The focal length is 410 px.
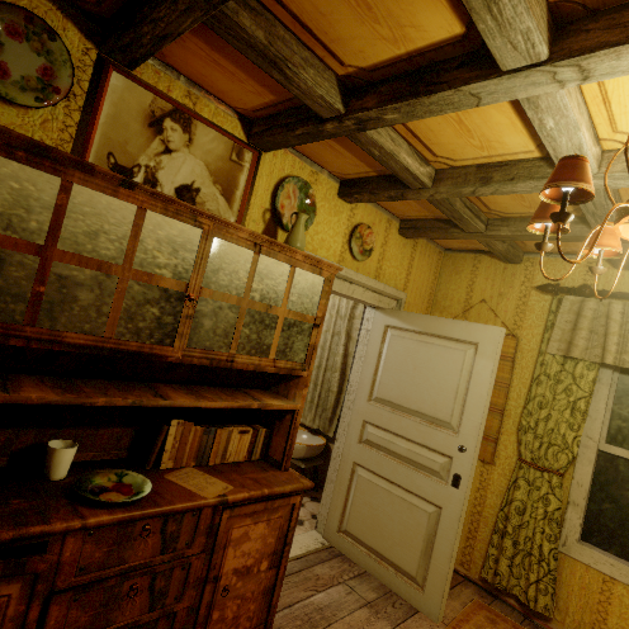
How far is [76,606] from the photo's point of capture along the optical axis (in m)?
1.52

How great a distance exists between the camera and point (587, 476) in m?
3.09

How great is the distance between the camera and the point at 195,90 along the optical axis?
84.4 inches

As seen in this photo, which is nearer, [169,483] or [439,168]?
[169,483]

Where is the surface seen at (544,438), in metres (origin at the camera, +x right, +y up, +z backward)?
(1.83, -0.98, -3.25)

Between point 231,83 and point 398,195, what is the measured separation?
1.25 metres

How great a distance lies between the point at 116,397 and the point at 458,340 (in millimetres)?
2385

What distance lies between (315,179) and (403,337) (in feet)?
4.85

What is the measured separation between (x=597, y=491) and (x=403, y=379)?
1.66 m

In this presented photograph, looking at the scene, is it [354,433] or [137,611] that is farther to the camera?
[354,433]

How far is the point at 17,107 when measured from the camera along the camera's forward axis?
64.6 inches

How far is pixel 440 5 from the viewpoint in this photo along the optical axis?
1.30 metres

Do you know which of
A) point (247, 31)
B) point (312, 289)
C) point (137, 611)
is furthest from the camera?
point (312, 289)

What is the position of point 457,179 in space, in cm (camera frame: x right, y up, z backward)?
(83, 79, -235)

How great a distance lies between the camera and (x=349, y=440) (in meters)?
3.59

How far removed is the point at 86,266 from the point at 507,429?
344 centimetres

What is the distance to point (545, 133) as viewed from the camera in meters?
1.66

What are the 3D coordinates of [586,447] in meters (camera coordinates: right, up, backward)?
(2.08, -1.01, -3.12)

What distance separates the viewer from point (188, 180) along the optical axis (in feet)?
7.15

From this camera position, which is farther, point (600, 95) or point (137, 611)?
point (137, 611)

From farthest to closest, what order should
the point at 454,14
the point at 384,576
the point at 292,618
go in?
the point at 384,576 → the point at 292,618 → the point at 454,14

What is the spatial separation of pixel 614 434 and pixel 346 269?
7.85ft

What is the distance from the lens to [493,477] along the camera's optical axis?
3.54 metres
